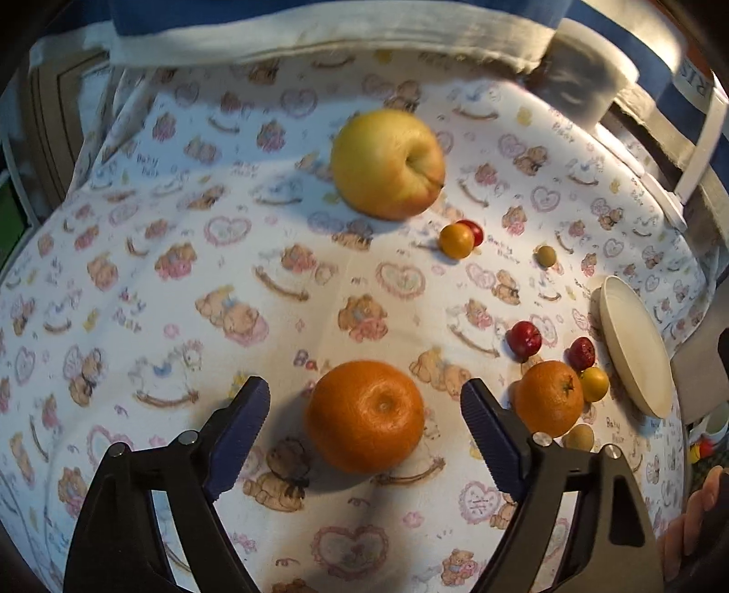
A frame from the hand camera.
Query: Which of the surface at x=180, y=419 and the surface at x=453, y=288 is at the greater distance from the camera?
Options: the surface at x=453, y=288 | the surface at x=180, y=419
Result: the surface at x=453, y=288
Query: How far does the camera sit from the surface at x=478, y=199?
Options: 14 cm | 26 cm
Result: 26 cm
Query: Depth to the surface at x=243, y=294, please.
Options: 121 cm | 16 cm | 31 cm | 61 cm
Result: 16 cm
